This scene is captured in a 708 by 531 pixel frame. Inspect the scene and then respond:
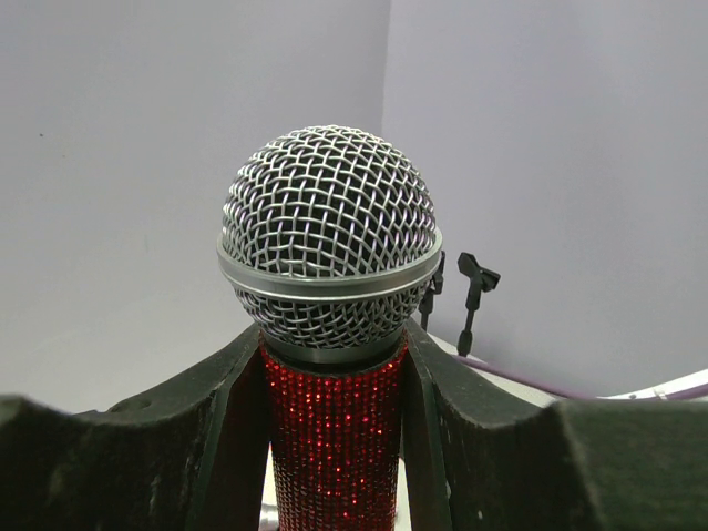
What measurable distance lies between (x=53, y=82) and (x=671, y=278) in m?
0.890

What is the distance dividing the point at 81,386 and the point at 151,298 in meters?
0.154

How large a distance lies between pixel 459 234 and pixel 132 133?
2.057 ft

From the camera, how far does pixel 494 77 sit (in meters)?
0.756

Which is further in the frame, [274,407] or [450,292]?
[450,292]

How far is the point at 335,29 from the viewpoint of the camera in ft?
2.478

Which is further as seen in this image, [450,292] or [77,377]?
[450,292]

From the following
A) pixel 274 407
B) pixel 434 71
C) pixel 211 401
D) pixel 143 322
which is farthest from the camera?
pixel 434 71

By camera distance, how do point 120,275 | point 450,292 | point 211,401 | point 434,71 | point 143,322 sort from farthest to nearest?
point 450,292
point 434,71
point 143,322
point 120,275
point 211,401

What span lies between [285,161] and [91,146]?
54.8 centimetres

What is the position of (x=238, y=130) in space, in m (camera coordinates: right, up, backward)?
(-0.179, 0.210, -0.677)

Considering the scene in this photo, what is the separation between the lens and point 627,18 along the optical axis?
610mm

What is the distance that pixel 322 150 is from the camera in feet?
0.293

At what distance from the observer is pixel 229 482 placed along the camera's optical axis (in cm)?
8.7

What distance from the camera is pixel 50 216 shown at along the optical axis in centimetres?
51.9

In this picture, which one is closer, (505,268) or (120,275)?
(120,275)

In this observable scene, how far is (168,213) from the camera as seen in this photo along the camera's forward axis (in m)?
0.635

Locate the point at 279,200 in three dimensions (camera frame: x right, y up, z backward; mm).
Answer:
(-15, 13, -85)

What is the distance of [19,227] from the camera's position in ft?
1.632

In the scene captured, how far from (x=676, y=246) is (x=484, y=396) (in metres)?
0.755

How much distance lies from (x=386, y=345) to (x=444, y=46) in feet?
2.710

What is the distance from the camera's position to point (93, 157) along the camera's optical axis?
534 mm

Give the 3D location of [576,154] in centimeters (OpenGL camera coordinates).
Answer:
(36.8, 18.3, -71.1)
